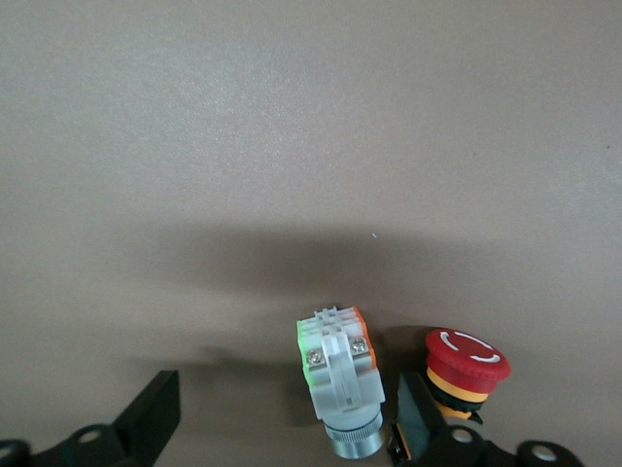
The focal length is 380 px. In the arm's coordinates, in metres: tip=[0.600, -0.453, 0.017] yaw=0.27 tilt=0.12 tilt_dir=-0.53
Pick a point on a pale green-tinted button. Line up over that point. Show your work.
Pale green-tinted button: at (338, 375)
Where the gripper would land: (289, 352)
Gap right in the picture: about 0.021 m
Gap up in the picture: about 0.004 m
Picture right, in the arm's axes = (cos(yaw), sin(yaw)) = (cos(0.27), sin(0.27)) = (0.964, 0.267)
Picture up, in the arm's axes = (-sin(yaw), cos(yaw)) = (-0.267, 0.964)
Move = gap right * picture right + gap up * picture up = 0.021 * (0.964, 0.267) + 0.004 * (-0.267, 0.964) = (0.019, 0.009) m
New position = tip + move = (0.600, -0.453) + (0.019, 0.009) = (0.619, -0.444) m
Distance to move = sqrt(0.019^2 + 0.009^2) = 0.021 m
Lined up before moving (within 0.02 m)? 0.021 >= 0.02, so no
